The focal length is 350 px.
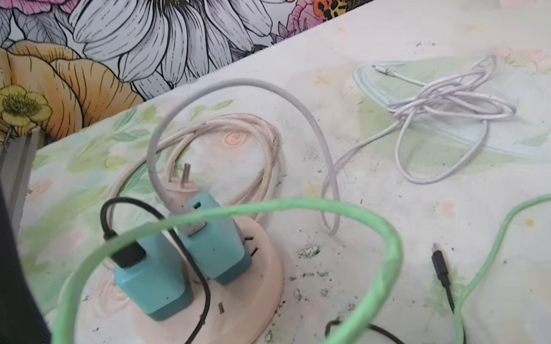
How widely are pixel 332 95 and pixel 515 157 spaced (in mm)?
217

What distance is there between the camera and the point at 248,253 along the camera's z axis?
9.97 inches

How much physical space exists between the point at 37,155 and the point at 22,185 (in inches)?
2.30

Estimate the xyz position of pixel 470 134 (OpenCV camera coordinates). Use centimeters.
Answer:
(18.7, -3.3, 30.3)

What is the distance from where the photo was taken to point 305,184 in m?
0.33

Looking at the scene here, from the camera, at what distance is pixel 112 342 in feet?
0.94

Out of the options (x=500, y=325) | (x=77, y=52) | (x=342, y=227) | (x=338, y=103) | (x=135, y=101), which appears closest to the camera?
(x=500, y=325)

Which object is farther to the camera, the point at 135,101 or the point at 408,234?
the point at 135,101

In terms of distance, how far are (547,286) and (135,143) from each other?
455 millimetres

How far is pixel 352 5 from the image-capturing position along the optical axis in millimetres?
639

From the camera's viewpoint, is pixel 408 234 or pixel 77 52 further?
pixel 77 52

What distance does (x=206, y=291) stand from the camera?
230mm

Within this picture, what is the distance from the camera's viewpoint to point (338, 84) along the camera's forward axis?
432 mm

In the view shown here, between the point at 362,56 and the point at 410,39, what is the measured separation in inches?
2.85

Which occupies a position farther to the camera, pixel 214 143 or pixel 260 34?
pixel 260 34

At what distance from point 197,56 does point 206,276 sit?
0.43 meters

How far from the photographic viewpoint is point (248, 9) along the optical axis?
0.59m

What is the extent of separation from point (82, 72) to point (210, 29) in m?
0.19

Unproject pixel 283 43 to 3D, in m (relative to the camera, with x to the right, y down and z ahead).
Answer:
(0.017, -0.189, 0.557)

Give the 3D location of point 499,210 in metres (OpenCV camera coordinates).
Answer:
(0.174, 0.028, 0.242)

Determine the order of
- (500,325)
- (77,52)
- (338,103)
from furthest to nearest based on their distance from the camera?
(77,52)
(338,103)
(500,325)

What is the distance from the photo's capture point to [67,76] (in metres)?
0.56

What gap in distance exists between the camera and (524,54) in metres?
0.36
